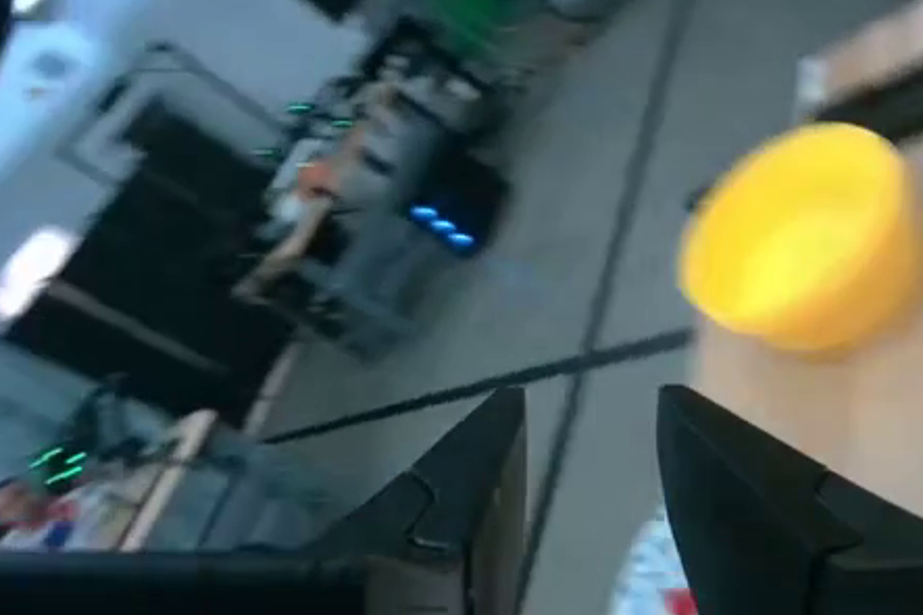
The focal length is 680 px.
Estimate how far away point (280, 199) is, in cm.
344.9
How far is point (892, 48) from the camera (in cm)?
66.4
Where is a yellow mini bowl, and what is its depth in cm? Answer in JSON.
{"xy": [803, 240], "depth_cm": 37.5}
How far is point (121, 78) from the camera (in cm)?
355.7
